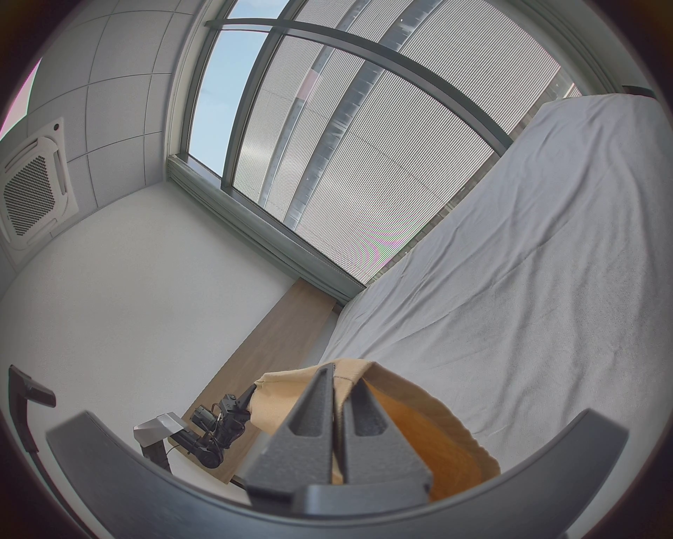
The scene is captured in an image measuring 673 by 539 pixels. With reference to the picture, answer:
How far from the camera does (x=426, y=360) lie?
0.401 meters

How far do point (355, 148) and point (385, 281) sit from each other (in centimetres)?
87.3

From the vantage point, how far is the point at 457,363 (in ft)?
1.027

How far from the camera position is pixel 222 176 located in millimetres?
1472

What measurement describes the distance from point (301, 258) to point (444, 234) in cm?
105.3

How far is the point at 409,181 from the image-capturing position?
3.330 feet

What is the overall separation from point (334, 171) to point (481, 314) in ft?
3.880

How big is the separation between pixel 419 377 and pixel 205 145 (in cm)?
249.9

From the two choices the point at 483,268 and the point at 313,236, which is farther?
the point at 313,236

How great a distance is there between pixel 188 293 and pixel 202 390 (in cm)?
68.0

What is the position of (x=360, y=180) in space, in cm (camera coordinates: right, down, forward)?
(16.5, -59.6, 112.7)

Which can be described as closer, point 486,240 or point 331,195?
point 486,240

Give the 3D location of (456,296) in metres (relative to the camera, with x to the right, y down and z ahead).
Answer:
(0.342, 0.074, 0.454)

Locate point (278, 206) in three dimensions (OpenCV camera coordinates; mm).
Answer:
(-505, -554, 1496)

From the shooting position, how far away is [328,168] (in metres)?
1.162

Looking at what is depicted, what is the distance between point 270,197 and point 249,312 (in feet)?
3.197

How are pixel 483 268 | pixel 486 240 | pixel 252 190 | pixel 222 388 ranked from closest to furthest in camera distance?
pixel 483 268 → pixel 486 240 → pixel 222 388 → pixel 252 190

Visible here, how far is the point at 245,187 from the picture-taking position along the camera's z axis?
153.2 cm

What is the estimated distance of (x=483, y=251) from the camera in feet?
1.479

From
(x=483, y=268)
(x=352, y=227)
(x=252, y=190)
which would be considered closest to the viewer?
(x=483, y=268)

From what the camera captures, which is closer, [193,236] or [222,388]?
[222,388]

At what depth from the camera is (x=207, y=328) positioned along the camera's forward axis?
3.342 feet

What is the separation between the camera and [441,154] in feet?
2.817
